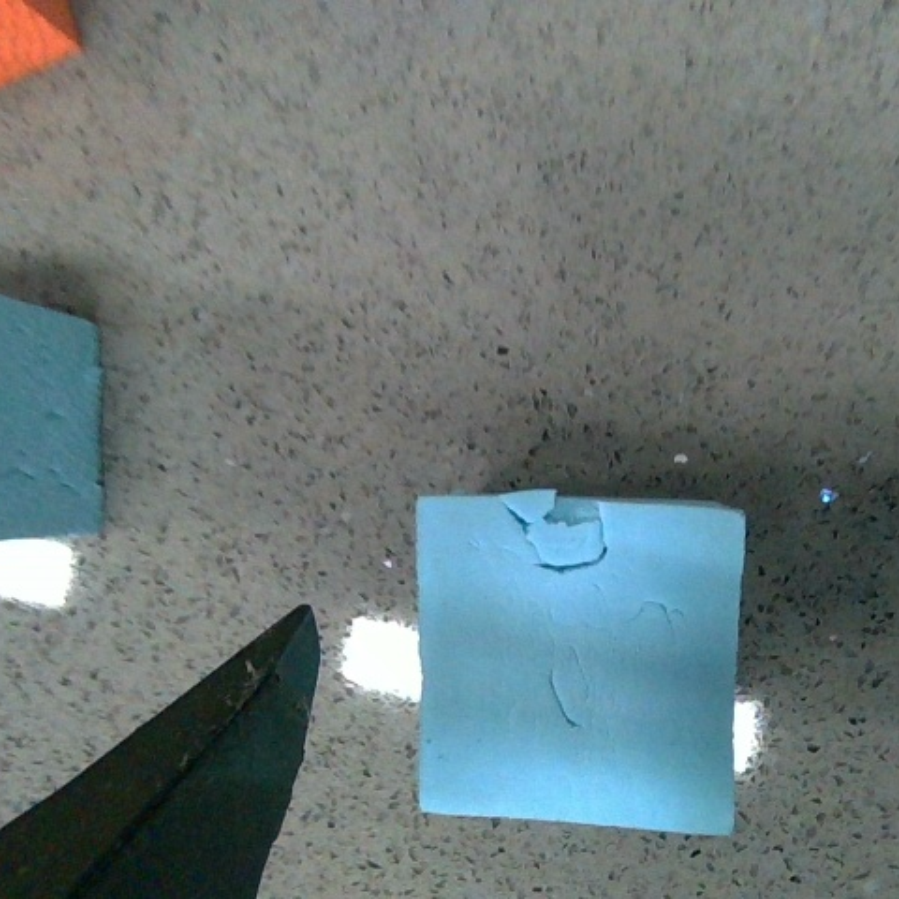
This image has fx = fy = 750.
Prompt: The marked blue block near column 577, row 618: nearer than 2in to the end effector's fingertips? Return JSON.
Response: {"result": true}

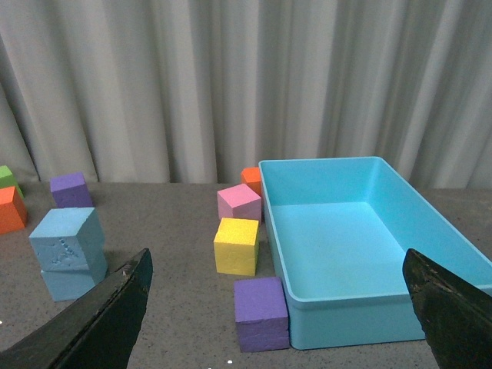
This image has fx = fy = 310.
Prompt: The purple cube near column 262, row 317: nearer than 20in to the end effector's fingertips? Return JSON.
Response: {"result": true}

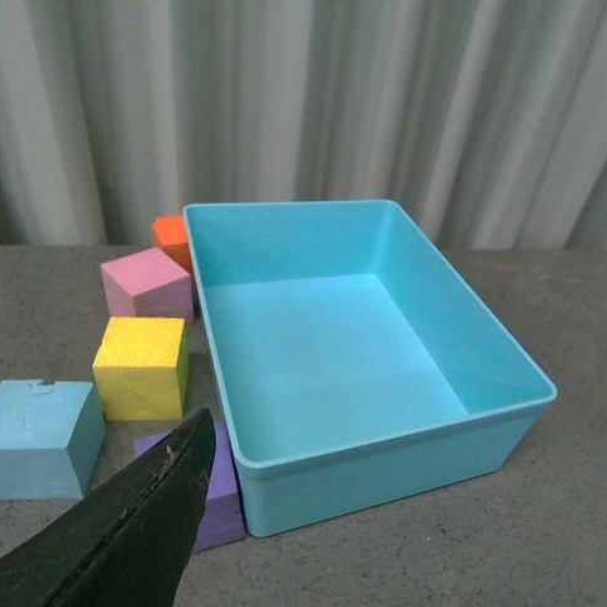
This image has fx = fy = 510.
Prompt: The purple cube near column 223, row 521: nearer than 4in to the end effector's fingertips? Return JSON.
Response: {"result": false}

